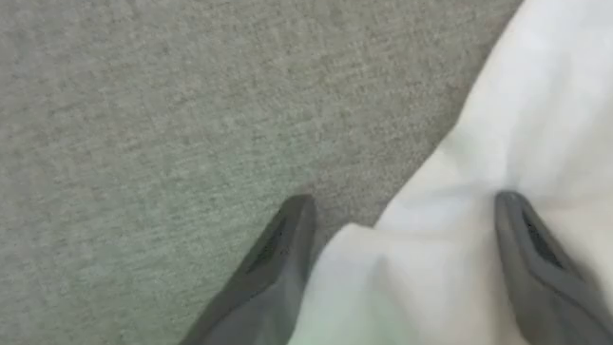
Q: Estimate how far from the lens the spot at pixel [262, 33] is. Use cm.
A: 9.4
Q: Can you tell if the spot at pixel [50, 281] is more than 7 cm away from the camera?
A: yes
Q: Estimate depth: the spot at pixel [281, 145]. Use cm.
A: 9.6
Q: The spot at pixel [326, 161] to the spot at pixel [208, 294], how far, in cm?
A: 4.0
